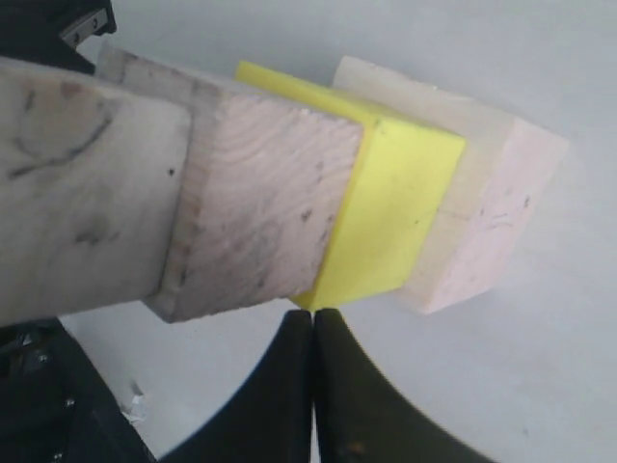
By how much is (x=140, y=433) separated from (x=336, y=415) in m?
0.47

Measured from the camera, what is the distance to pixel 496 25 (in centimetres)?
23.8

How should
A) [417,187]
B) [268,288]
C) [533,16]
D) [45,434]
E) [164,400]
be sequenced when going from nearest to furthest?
[268,288] → [417,187] → [533,16] → [164,400] → [45,434]

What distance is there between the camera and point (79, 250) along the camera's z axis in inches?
3.31

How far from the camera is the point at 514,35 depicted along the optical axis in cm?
23.2

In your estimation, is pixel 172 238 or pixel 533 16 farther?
pixel 533 16

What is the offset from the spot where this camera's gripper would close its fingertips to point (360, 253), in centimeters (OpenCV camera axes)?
(1.5, -2.1, 2.6)

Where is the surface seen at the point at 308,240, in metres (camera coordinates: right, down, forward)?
(0.000, 0.007, 0.126)

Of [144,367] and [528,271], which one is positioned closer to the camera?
[528,271]

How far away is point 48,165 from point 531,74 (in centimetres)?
22.0

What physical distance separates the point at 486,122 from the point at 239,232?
4.09 inches

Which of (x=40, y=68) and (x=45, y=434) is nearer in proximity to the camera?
(x=40, y=68)

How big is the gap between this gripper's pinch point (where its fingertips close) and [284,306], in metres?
0.22

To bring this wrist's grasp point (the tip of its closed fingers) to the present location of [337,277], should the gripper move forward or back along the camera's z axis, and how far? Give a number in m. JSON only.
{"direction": "forward", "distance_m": 0.022}

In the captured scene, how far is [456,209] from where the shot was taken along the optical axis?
0.17 m

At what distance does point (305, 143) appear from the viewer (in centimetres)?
11.0

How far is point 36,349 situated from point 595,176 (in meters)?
0.57

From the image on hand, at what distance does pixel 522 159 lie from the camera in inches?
7.12

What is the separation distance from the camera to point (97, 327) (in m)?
0.52

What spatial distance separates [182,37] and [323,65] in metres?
0.16

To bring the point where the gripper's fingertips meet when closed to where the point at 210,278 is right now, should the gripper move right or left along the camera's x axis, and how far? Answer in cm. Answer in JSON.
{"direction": "left", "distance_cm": 2.3}

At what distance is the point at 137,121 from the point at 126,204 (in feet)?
0.05

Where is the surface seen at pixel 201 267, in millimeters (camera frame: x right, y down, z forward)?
(-22, 12, 101)

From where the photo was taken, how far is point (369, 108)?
140mm

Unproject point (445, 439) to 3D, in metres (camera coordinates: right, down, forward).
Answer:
(0.019, 0.031, 0.066)

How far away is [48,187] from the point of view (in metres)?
0.08

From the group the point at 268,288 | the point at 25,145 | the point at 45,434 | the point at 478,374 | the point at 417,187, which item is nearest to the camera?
the point at 25,145
